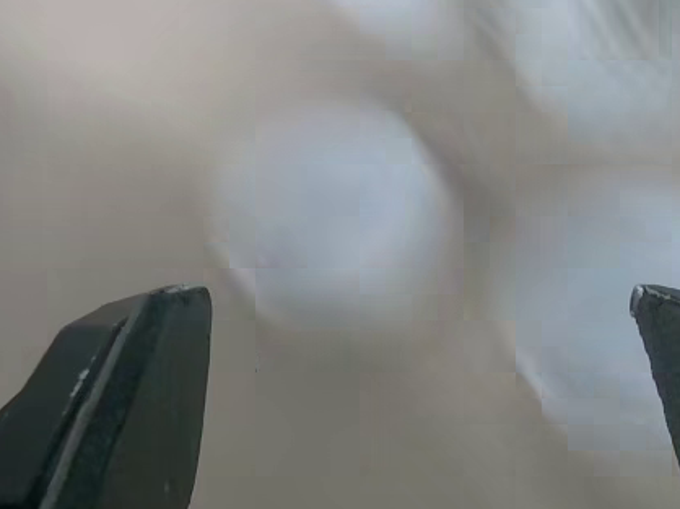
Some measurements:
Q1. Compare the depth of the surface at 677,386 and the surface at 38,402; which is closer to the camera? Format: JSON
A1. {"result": "surface at 38,402"}

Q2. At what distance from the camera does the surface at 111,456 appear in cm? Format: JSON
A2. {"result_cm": 6.1}

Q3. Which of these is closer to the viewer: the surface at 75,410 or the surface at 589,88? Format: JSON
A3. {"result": "surface at 75,410"}

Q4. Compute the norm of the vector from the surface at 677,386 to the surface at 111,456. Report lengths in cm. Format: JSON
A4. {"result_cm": 7.4}

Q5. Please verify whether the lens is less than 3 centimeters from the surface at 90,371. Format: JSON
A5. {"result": false}

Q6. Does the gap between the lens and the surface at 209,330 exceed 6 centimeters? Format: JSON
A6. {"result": true}

